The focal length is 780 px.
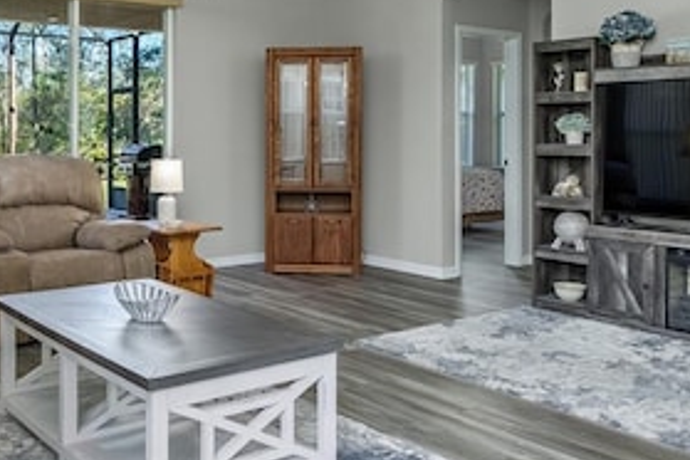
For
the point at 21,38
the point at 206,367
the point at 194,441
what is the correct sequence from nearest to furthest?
the point at 206,367
the point at 194,441
the point at 21,38

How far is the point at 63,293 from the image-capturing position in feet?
11.0

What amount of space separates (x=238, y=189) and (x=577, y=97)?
3015mm

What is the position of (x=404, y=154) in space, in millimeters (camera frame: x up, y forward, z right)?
(679, 7014, 490)

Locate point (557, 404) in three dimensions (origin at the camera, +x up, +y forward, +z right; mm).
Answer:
(-761, 3725, 914)

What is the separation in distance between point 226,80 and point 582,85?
2.98 m

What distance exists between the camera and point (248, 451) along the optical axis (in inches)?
111

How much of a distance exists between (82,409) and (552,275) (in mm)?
3599

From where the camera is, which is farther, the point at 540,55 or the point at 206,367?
the point at 540,55

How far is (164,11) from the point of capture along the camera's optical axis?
642 cm

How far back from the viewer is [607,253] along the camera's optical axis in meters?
5.28

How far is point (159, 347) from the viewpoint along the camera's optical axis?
2579 millimetres

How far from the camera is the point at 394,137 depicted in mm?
7077

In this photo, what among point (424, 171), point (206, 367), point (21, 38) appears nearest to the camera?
point (206, 367)

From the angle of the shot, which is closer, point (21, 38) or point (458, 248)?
point (21, 38)

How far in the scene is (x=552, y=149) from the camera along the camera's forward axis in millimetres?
5618

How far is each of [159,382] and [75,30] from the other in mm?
4449

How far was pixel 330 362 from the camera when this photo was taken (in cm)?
275

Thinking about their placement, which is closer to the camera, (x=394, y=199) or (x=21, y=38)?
(x=21, y=38)

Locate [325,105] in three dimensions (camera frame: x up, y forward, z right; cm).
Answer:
(113, 699, -20)

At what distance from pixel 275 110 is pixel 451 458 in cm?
438

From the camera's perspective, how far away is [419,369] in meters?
4.15

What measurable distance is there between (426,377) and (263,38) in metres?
4.13
